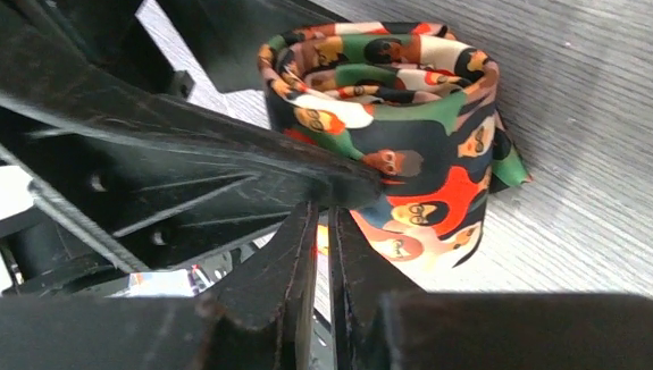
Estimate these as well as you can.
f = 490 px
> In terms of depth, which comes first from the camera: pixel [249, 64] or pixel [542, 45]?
Pixel [542, 45].
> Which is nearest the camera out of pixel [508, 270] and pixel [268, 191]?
Pixel [268, 191].
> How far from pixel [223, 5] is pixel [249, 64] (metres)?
Around 0.028 m.
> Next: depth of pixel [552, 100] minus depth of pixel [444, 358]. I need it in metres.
Around 0.121 m.
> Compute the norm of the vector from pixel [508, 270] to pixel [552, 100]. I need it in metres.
Around 0.073 m.
